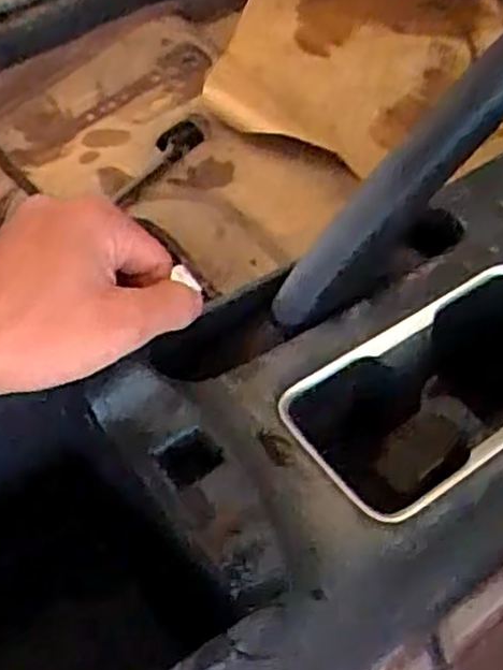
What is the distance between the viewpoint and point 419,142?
0.42 m

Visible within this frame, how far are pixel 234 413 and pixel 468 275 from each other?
17.1 centimetres

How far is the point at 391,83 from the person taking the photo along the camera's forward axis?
1118mm

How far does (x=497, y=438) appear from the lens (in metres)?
0.40

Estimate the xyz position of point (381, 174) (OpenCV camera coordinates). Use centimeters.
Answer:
(6.5, -8.1, 42.4)

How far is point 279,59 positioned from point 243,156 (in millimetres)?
264

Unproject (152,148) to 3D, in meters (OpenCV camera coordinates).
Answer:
(-0.110, -0.205, 0.919)

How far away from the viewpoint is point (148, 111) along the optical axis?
95.5 centimetres

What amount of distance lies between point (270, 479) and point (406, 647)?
1.002 ft

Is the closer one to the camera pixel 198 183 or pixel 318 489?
pixel 318 489

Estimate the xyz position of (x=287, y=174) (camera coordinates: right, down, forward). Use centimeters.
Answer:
(3.7, -16.7, 87.4)

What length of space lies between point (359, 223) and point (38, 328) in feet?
0.61

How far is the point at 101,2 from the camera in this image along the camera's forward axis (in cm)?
99.5

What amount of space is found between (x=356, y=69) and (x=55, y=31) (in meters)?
0.38

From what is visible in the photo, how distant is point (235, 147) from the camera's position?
2.953 feet

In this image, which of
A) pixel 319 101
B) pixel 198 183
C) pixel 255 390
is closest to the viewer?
pixel 255 390

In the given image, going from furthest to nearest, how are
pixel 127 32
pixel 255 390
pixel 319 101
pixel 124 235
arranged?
pixel 319 101 > pixel 127 32 > pixel 255 390 > pixel 124 235

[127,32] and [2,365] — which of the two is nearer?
[2,365]

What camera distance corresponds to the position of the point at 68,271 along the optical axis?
0.34 metres

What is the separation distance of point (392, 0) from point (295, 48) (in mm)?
155

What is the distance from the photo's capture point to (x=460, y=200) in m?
0.51

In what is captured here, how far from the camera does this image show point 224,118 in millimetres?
907

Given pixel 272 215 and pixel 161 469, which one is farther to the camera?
pixel 272 215
